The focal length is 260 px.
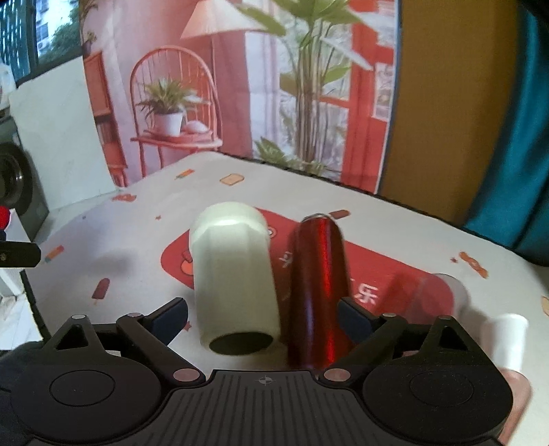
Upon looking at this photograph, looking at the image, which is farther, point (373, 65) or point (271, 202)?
point (373, 65)

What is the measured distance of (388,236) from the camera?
32.2 centimetres

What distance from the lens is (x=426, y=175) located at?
43.4 centimetres

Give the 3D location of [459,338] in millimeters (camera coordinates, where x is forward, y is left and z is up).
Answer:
(65, -65, -34)

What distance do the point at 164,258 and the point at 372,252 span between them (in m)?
0.25

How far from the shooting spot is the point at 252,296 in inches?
7.06

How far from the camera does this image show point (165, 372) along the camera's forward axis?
55mm

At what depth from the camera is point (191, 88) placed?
2.046 ft

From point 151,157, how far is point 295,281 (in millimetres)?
849

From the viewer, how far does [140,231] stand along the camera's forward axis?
33.3cm

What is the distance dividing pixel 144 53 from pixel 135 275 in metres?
0.75

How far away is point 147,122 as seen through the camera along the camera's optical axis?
75.3 centimetres

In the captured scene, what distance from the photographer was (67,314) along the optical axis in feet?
0.71

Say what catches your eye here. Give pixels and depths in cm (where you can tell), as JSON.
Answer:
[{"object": "clear smoky cup", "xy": [432, 295]}, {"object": "white faceted cup", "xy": [233, 274], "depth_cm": 18.7}, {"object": "shiny red bottle", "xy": [319, 281], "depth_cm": 21.1}, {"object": "red mat", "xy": [377, 271], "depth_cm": 27.4}, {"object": "white cap", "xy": [508, 340]}]

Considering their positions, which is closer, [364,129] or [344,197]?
[344,197]

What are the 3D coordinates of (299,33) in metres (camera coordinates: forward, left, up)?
(0.436, -0.064, 0.468)

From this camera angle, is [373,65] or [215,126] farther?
[215,126]

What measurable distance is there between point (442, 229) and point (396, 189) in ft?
0.75
